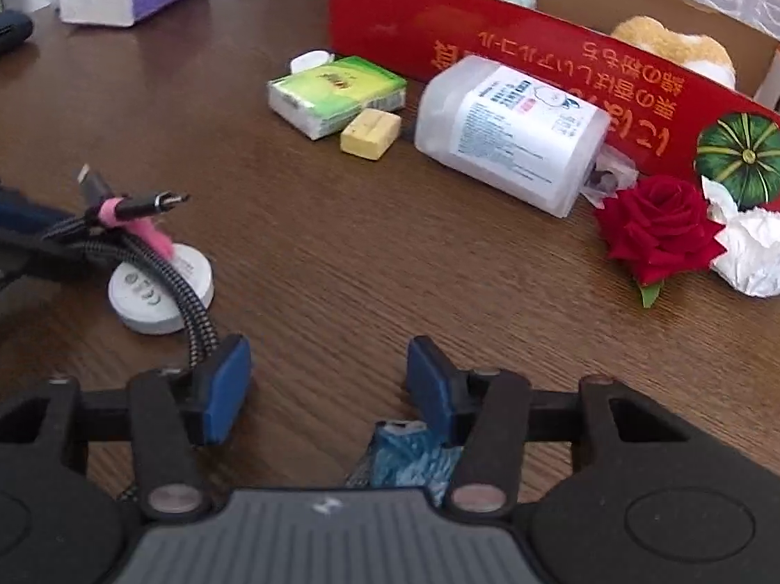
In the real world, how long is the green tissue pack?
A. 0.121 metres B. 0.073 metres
B

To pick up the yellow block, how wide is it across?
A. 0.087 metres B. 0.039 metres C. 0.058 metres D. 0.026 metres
D

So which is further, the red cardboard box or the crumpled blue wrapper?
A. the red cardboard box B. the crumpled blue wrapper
A

